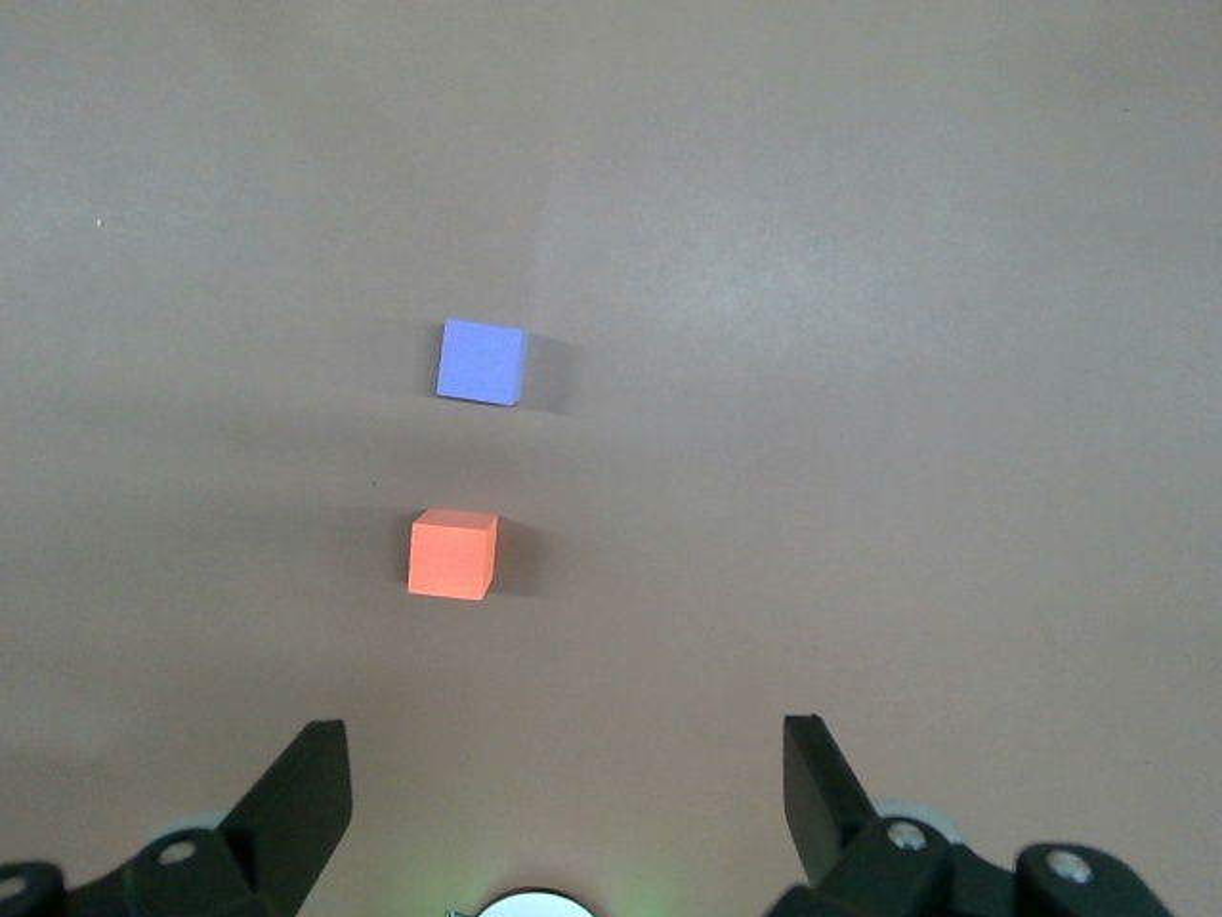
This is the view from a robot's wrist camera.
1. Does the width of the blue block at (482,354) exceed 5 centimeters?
yes
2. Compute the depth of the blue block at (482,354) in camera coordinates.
about 57.9 centimeters
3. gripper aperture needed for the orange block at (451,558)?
about 6.8 centimeters
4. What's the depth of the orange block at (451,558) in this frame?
about 60.5 centimeters
